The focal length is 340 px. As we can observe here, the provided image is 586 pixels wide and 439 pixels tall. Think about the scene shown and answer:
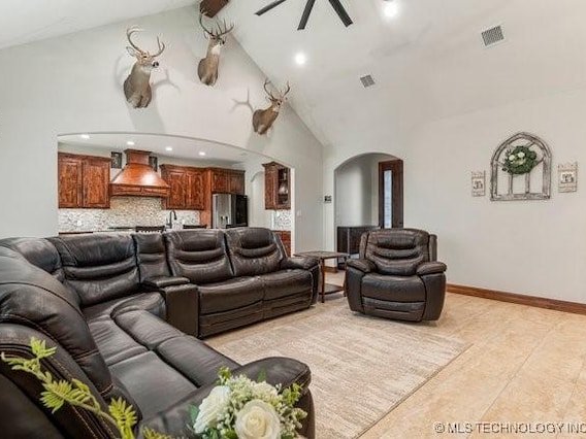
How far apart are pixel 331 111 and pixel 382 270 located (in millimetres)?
3492

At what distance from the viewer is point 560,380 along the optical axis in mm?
2506

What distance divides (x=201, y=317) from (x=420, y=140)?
14.9 ft

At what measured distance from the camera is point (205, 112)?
17.8 feet

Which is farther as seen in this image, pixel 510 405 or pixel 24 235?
pixel 24 235

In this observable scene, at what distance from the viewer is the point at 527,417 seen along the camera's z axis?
2067 mm

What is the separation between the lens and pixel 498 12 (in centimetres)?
388

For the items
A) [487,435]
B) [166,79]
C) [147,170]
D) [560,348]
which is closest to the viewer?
[487,435]

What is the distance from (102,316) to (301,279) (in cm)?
223

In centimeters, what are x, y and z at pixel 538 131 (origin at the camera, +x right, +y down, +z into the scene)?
(326, -117, 457)

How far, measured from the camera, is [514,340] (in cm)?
333

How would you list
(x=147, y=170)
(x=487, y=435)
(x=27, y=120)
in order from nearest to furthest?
1. (x=487, y=435)
2. (x=27, y=120)
3. (x=147, y=170)

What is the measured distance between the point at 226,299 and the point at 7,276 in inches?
102

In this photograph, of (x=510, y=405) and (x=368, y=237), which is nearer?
(x=510, y=405)

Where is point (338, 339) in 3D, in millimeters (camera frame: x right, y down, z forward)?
(446, 1168, 3331)

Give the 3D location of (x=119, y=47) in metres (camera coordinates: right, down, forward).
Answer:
(-2.32, -2.29, 4.55)

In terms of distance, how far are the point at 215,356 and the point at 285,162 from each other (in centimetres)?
525

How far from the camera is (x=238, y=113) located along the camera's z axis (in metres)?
5.86

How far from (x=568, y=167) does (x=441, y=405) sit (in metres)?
3.79

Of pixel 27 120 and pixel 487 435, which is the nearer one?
pixel 487 435

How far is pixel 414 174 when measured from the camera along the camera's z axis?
587 cm

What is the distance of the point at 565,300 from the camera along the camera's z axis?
4377mm

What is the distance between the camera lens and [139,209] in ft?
26.1
